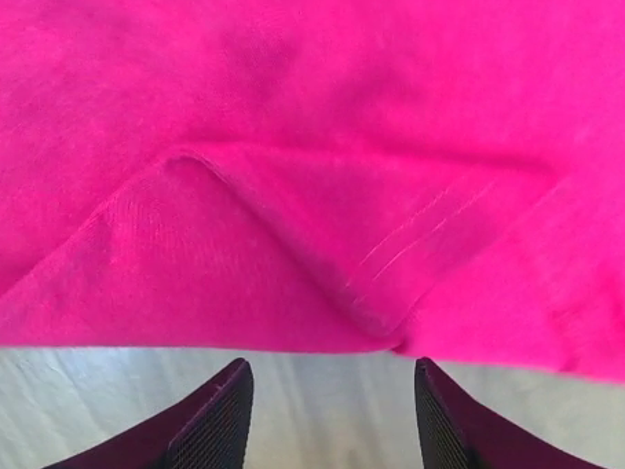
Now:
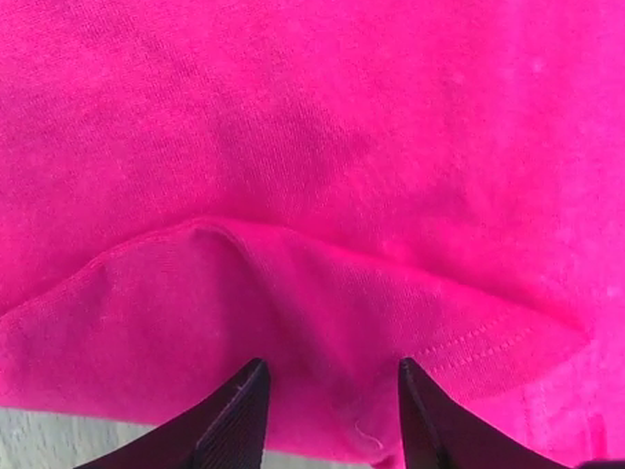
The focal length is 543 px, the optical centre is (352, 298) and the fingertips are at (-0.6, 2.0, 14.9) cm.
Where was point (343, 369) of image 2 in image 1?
[333, 262]
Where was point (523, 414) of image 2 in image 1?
[527, 275]
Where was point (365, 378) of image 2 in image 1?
[354, 265]
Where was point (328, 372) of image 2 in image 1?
[322, 268]
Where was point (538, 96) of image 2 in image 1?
out of view
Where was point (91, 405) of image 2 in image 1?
[120, 336]
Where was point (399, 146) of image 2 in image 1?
[323, 43]
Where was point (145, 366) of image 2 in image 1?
[159, 295]
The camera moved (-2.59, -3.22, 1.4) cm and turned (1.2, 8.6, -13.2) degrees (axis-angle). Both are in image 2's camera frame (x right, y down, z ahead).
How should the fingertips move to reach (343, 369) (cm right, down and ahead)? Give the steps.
Match in image 1: (333, 262)
Lens distortion: small
With the camera's turn undone = (333, 262) rotated by (-1.2, -8.6, 13.2) degrees = (259, 260)
Disparity in y = 260 − 369 = -109 px
Pixels from centre = 260 − 298 = -38 px
Depth = (focal length × move down − pixels from centre × move ahead) ÷ disparity = (543 × (-3.22) − (-38) × 1.4) ÷ (-109) = (-1748.46 − (-53.2)) ÷ (-109) = -1695.26 ÷ (-109) = 15.6 cm
Right of the camera = (x − centre x) × depth ÷ focal length = (343 − 352) × 15.6 ÷ 543 = -0.3 cm
Down from the camera = (y − centre y) × depth ÷ focal length = (369 − 298) × 15.6 ÷ 543 = 2.0 cm
From the fingertips = (right, down, depth) − fingertips = (-0.3, 2.0, 15.6) − (-0.6, 2.0, 14.9) = (0.3, 0.0, 0.7) cm
Between the fingers? yes
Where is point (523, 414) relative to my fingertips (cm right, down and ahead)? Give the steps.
Match in image 1: (527, 275)
Lens distortion: small
With the camera's turn undone = (527, 275) rotated by (-1.2, -8.6, 13.2) degrees = (441, 317)
Disparity in y = 317 − 414 = -97 px
Pixels from centre = 317 − 298 = 19 px
Depth = (focal length × move down − pixels from centre × move ahead) ÷ disparity = (543 × (-3.22) − 19 × 1.4) ÷ (-97) = (-1748.46 − 26.6) ÷ (-97) = -1775.06 ÷ (-97) = 18.3 cm
Right of the camera = (x − centre x) × depth ÷ focal length = (523 − 352) × 18.3 ÷ 543 = 5.8 cm
Down from the camera = (y − centre y) × depth ÷ focal length = (414 − 298) × 18.3 ÷ 543 = 3.9 cm
From the fingertips = (right, down, depth) − fingertips = (5.8, 3.9, 18.3) − (-0.6, 2.0, 14.9) = (6.4, 1.9, 3.4) cm
Between the fingers? no
